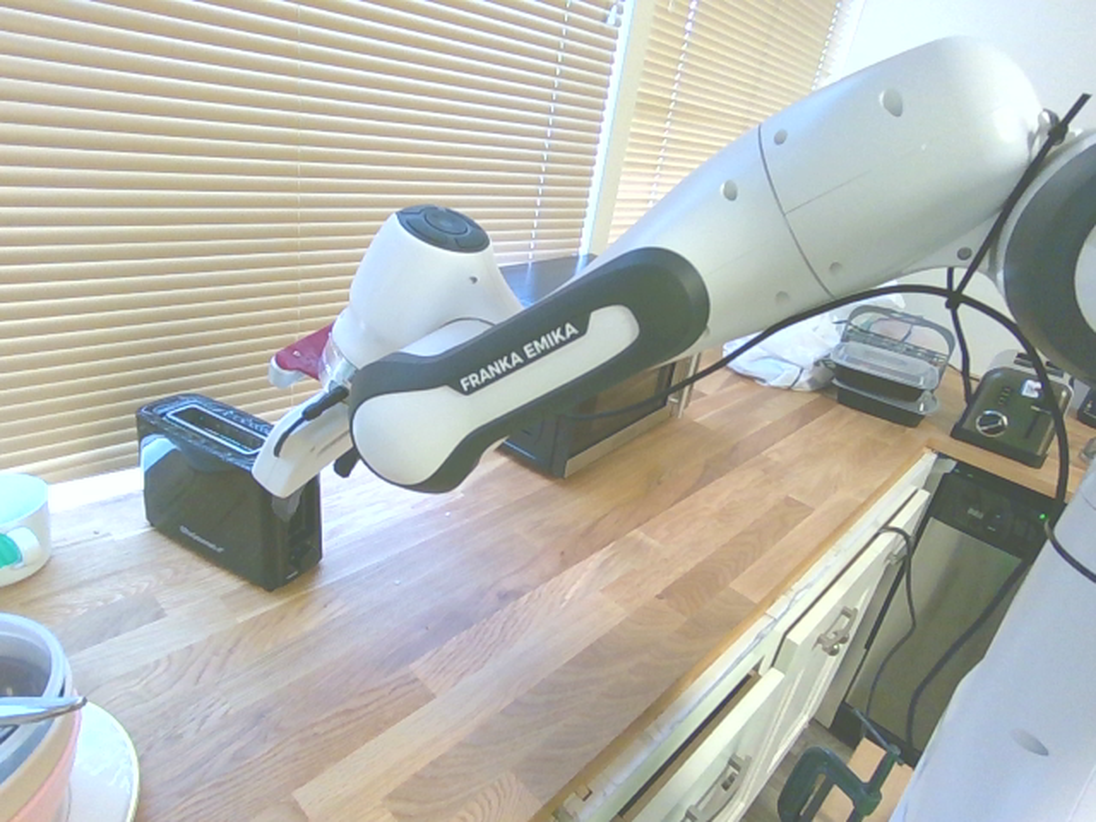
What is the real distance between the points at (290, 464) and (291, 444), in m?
0.02
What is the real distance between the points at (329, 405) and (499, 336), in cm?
21.7
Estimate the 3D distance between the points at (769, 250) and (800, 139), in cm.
5.4
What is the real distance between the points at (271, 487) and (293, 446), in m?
0.05
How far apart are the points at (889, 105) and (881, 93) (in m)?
0.009
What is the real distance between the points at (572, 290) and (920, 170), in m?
0.17
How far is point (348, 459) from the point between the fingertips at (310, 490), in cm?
4.8
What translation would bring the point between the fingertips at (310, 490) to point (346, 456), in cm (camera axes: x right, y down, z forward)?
3.3, -3.4, 1.3
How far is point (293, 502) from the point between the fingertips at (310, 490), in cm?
6.9
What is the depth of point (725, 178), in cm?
36.0
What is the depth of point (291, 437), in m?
0.53
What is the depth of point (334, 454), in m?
0.61
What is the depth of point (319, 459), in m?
0.58
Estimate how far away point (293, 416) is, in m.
0.54
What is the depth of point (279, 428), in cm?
53.8
